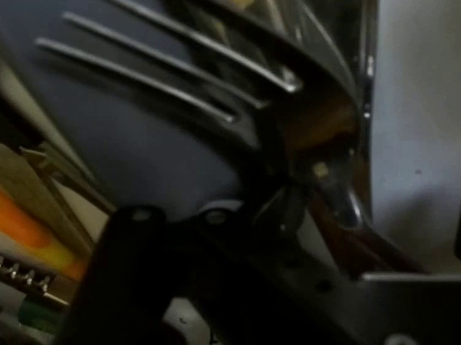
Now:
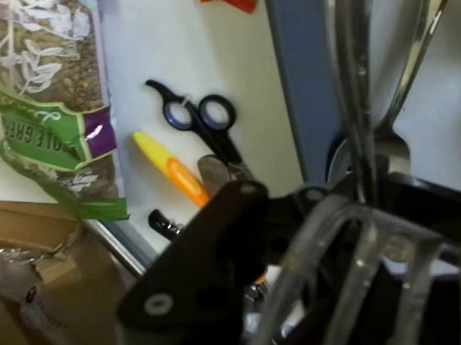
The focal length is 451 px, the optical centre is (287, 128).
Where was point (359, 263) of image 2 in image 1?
on the gripper
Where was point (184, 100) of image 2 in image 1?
out of view
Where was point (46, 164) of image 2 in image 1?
out of view
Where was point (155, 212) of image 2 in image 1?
out of view
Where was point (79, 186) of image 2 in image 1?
out of view
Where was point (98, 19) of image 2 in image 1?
out of view
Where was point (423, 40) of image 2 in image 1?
out of view
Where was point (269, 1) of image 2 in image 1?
out of view
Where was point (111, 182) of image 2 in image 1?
out of view
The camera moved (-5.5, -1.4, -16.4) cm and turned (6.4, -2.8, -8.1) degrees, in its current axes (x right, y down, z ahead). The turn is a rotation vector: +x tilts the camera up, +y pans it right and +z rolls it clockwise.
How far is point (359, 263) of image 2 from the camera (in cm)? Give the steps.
Match in image 1: it moves with the camera, so can't triangulate
Estimated depth: about 9.1 cm
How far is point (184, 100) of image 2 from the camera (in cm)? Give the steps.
Match in image 1: out of view, so can't triangulate
Estimated depth: about 33.5 cm
